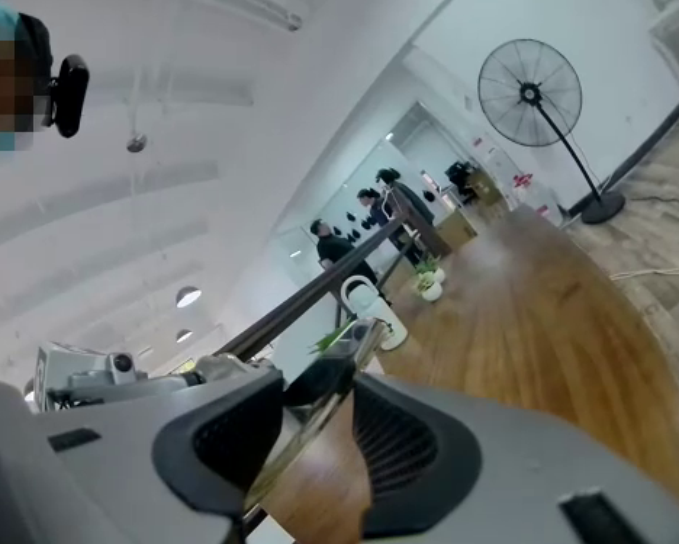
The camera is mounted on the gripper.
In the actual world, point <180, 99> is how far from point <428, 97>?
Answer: 3.49 m
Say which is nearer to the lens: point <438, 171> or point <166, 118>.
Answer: point <166, 118>
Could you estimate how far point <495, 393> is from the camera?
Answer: 0.24 m
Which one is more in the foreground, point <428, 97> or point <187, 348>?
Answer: point <428, 97>
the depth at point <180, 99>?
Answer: 1.67 m
